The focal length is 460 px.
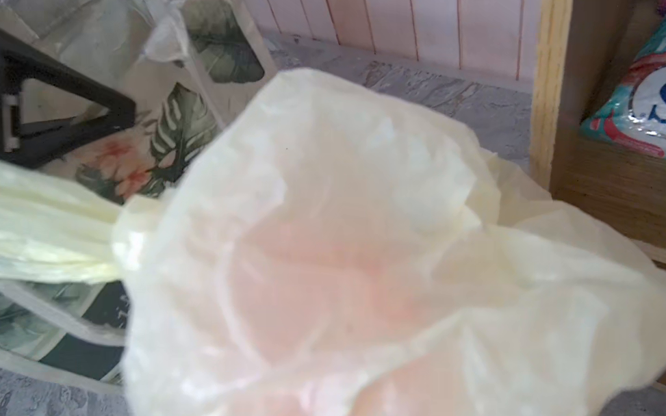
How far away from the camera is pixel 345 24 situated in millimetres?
694

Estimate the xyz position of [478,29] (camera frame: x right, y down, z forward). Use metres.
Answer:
(0.177, -0.196, 0.564)

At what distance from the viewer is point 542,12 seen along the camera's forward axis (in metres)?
0.162

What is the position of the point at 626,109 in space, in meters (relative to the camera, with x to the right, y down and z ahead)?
(0.150, -0.046, 0.227)

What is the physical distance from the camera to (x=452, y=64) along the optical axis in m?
0.621

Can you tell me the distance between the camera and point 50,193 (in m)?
0.097

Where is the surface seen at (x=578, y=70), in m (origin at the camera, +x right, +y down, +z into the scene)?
(0.105, -0.054, 0.195)

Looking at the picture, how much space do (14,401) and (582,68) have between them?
1.988 feet

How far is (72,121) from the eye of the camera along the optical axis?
291 mm

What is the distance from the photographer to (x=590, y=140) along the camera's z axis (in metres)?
0.254

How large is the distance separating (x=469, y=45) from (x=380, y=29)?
5.15 inches

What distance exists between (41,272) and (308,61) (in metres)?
0.629

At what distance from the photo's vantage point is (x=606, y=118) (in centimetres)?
23.4

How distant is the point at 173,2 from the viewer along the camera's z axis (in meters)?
0.360

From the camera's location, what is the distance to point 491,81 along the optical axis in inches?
22.14
